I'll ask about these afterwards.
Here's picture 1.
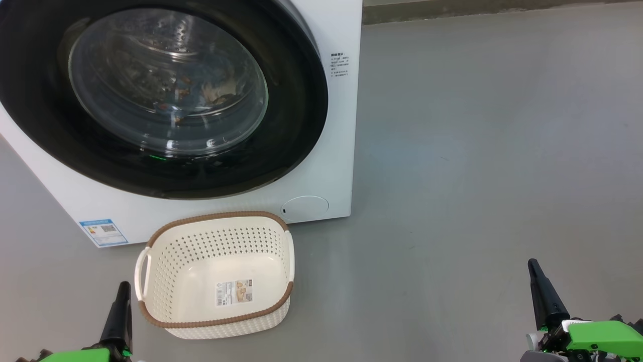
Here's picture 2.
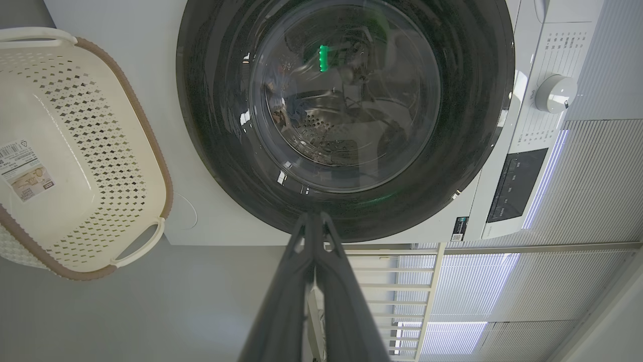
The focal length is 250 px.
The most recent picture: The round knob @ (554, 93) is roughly 4.7 centimeters across.
